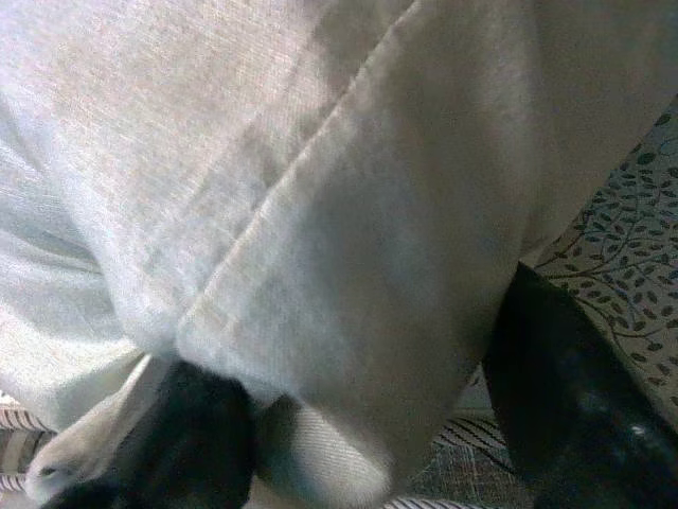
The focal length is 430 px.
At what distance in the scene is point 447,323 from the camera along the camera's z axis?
6.7 centimetres

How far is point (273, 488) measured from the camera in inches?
2.77

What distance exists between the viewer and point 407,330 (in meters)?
0.06

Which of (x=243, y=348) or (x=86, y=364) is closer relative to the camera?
(x=243, y=348)

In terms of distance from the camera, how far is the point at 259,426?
0.07m

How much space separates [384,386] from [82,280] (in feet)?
0.25

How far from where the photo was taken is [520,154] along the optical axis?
6.7cm

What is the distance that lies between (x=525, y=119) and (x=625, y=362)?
0.04 m

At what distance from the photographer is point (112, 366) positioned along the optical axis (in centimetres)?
10.2

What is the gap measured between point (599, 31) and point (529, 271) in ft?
0.16

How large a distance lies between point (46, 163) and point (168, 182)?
0.02m

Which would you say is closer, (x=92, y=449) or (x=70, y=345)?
(x=92, y=449)

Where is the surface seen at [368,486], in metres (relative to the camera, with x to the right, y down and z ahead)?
(0.004, 0.035, 0.064)

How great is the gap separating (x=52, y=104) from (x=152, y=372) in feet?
0.13

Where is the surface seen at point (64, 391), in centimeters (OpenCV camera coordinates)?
(-6.9, 3.5, 10.9)

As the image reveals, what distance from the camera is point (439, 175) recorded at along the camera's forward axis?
0.06m

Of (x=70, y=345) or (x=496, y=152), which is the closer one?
(x=496, y=152)

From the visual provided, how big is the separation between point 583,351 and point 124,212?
66 millimetres

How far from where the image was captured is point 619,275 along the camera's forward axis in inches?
5.83

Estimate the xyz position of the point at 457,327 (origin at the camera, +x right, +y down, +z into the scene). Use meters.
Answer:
(0.019, 0.012, 0.068)

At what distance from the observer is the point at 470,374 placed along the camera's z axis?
0.07 meters
